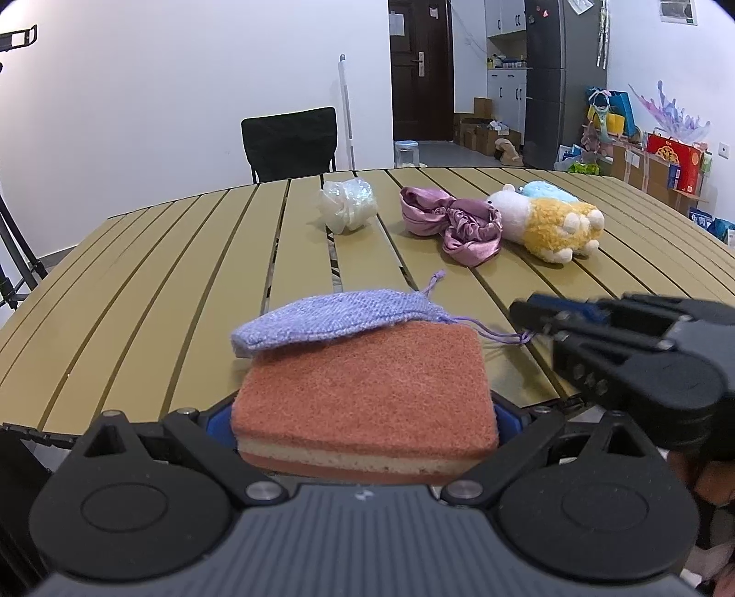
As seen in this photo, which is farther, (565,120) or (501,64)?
(501,64)

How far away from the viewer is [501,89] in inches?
121.68

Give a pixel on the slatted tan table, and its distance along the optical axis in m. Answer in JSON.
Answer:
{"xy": [138, 275], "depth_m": 0.323}

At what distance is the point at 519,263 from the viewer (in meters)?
0.294

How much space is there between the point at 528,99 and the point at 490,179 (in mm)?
2741

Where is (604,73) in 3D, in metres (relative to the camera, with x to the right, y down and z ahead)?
(1.960, -1.921, 1.798)

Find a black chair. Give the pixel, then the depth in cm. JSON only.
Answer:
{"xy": [290, 142], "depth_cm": 114.8}

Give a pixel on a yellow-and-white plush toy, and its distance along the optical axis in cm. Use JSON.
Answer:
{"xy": [551, 220], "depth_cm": 26.4}

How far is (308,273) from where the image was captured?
0.298 m

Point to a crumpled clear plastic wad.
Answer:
(347, 204)

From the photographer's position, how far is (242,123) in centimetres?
108.5

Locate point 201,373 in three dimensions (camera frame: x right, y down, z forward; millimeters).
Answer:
(-107, 43, 202)

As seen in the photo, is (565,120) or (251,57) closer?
(251,57)

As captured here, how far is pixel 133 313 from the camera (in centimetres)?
26.2

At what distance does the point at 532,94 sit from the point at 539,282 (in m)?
3.016

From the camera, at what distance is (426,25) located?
290.2cm

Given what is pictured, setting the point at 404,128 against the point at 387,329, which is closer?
the point at 387,329

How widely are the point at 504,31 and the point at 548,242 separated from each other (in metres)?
4.018

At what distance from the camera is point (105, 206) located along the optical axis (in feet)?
4.997

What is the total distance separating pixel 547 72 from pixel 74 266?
3.080 m

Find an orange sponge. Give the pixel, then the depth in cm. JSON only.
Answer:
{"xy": [365, 381], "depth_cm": 12.0}

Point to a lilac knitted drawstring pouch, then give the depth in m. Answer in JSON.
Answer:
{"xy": [336, 317], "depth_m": 0.143}

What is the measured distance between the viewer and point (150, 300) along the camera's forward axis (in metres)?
0.279
